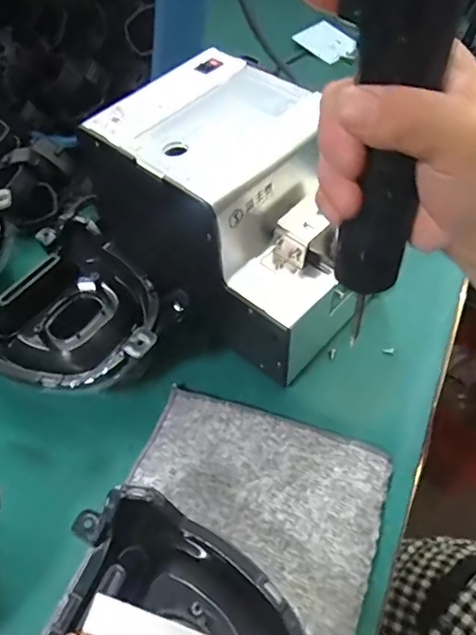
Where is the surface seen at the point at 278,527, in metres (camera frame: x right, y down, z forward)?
(0.025, 0.127, 0.303)

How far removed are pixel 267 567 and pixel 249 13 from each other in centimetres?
43.8

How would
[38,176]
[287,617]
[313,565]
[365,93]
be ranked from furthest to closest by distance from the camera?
1. [38,176]
2. [313,565]
3. [287,617]
4. [365,93]

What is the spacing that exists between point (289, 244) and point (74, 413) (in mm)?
194

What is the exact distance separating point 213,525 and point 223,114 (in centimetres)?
26.4

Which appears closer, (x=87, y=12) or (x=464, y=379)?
(x=87, y=12)

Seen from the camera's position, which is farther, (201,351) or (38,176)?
(38,176)

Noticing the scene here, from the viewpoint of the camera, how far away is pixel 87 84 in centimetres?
46.5

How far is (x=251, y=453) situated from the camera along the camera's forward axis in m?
0.33

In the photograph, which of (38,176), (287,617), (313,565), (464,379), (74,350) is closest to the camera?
(287,617)

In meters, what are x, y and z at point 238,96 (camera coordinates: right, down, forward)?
(0.000, -0.148, 0.338)

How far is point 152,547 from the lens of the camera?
0.928 feet

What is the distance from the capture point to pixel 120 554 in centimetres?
27.9

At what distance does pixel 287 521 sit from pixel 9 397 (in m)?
0.22

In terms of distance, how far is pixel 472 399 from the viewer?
91.3 cm

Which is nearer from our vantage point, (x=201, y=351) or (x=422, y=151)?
(x=422, y=151)

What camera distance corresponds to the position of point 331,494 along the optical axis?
31.4 centimetres

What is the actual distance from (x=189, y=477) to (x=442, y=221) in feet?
0.70

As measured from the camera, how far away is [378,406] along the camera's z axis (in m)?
0.36

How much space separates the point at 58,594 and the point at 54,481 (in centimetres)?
6.8

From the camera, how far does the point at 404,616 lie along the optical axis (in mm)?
459

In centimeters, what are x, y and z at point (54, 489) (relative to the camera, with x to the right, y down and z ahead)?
(-12.1, 11.3, 33.1)

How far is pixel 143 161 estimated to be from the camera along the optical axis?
29.6 cm
